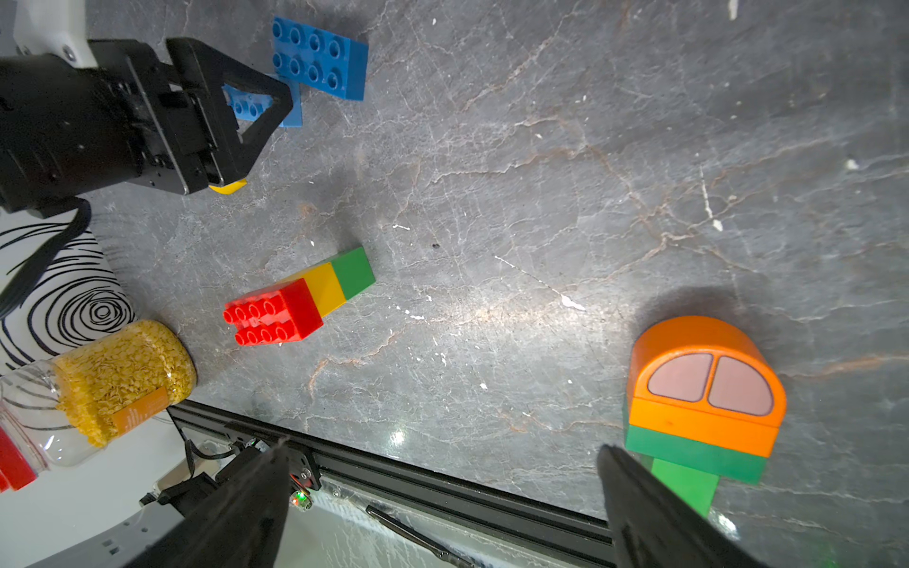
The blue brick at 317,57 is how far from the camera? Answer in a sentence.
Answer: I'd estimate 20.7 centimeters.
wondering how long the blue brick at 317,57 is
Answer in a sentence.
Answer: It comes to about 6.6 centimeters.
